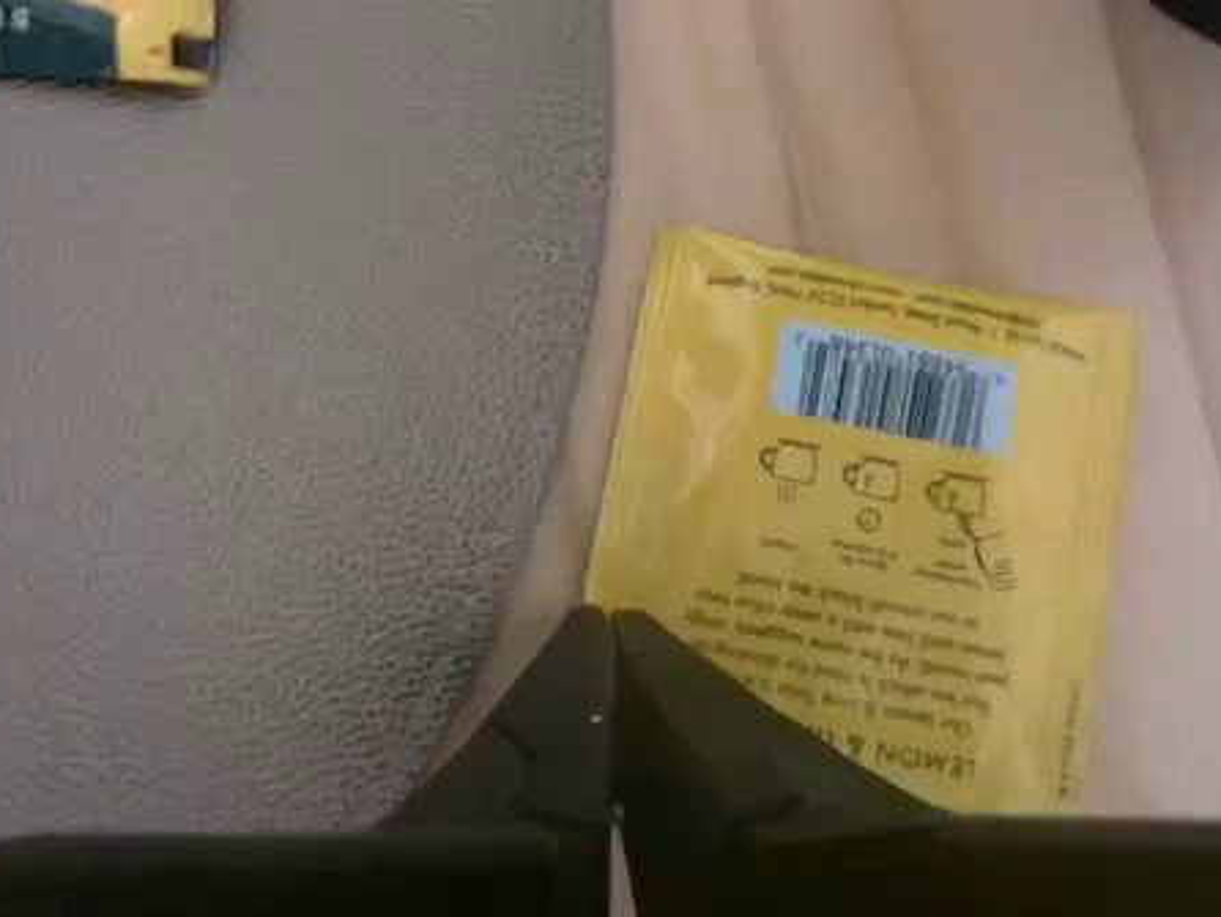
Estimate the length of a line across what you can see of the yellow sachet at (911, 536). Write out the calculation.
True size ≈ 5.9 cm
Edges: (611, 477), (1108, 575)
Apparent size = √((1108 − 611)² + (575 − 477)²) = 507 px
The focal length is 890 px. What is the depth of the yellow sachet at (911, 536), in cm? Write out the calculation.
Distance = focal length × true size / apparent size = 890 × 5.9 / 507 = 10.4 cm
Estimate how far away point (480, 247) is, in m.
0.10
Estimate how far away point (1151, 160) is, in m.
0.11
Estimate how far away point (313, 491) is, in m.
0.09
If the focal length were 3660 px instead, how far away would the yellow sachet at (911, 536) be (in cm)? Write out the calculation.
Distance = focal length × true size / apparent size = 3660 × 5.9 / 507 = 42.6 cm
